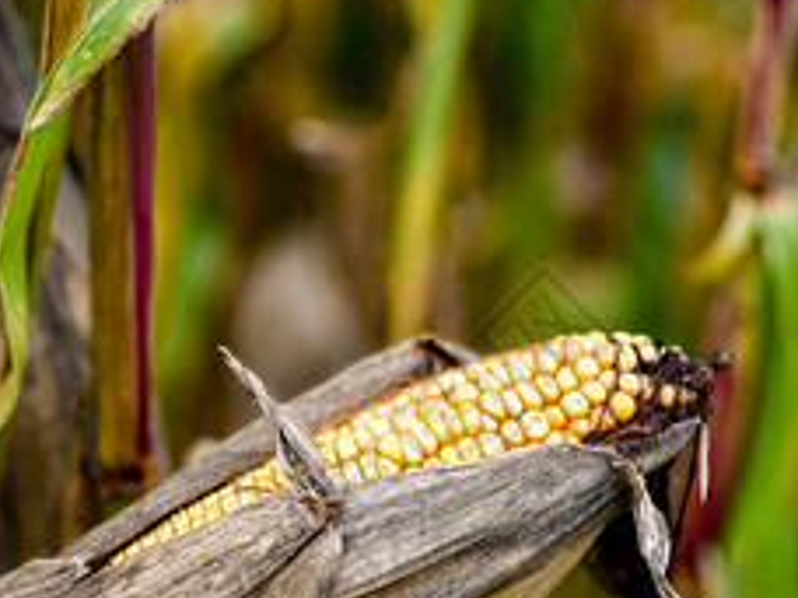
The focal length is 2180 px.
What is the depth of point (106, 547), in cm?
42.7
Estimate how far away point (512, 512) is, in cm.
42.1
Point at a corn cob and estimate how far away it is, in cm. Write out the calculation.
Pixel: (488, 417)
Edge pixels: (110, 564), (719, 361)
Size in pixels = √((719 - 110)² + (564 - 361)²) = 642 px
Real size ≈ 12.5 cm
Depth = focal length · real size / size in pixels = 2180 · 12.5 / 642 = 42.4 cm
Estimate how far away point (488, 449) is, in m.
0.425
